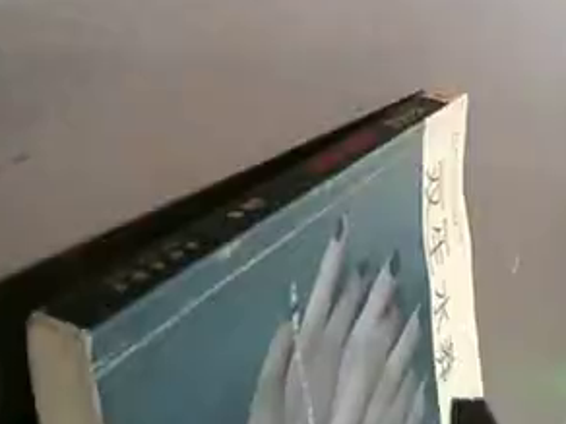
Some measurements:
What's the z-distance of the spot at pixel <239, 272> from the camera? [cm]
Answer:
About 15.2 cm.
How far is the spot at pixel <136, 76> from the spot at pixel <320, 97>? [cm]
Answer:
roughly 7.8 cm
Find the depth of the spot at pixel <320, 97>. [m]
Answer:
0.227 m.
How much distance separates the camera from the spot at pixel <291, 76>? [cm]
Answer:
Estimated at 21.2 cm.
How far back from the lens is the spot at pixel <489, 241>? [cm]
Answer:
The depth is 37.3 cm.
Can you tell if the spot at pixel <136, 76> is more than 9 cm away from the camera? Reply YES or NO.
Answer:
YES
